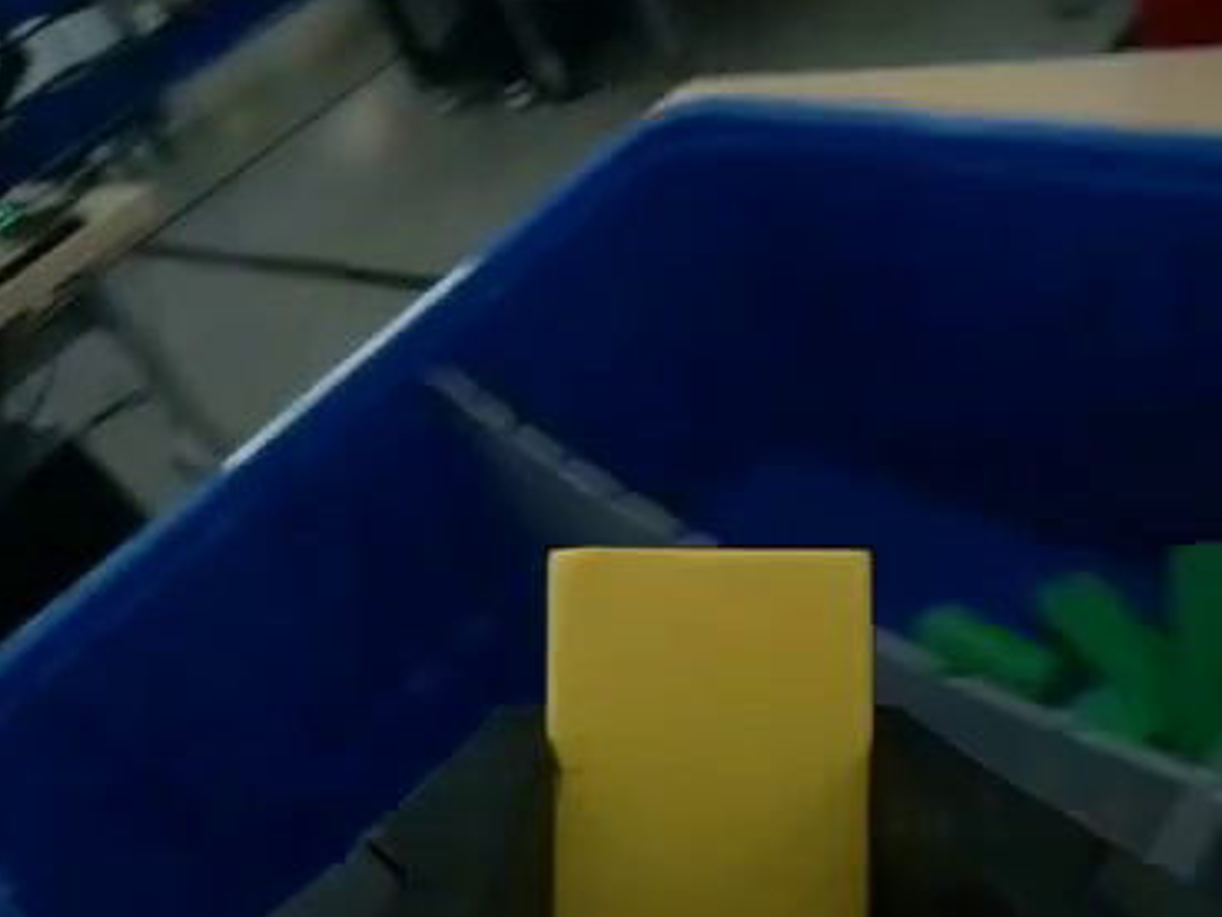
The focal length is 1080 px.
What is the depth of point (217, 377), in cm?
297.7
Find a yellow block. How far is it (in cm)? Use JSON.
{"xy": [712, 639], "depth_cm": 9.6}
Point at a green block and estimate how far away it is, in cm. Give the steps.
Position in the image: (977, 646)
Edge pixels: (914, 622), (1053, 685)
Span in pixels = √((1053 − 914)² + (685 − 622)²) = 153 px
Physical span ≈ 6.8 cm
Depth = focal length × physical span / span in pixels = 1080 × 6.8 / 153 = 48.0 cm
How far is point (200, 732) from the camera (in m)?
0.42
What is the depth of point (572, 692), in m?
0.10
